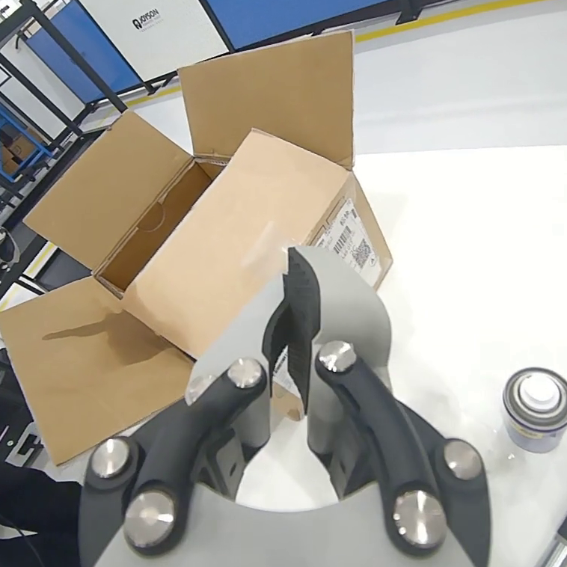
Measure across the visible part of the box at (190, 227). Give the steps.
Real span ≈ 41.4 cm
Opposite edges: (3, 336), (352, 134)
Span in pixels = √((352 − 3)² + (336 − 134)²) = 403 px
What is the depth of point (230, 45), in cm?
284.1
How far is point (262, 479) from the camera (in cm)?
39.9
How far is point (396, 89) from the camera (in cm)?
181.2
